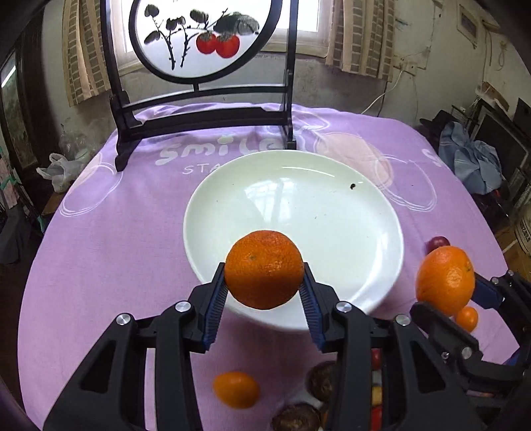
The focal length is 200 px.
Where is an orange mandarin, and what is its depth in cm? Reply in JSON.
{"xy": [264, 270], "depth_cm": 9.5}
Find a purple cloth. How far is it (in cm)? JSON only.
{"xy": [100, 248], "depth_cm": 21.1}
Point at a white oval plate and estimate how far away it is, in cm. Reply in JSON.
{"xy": [332, 212], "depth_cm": 25.9}
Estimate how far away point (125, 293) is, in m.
0.181
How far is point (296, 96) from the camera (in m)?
0.882
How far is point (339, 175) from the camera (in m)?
0.288
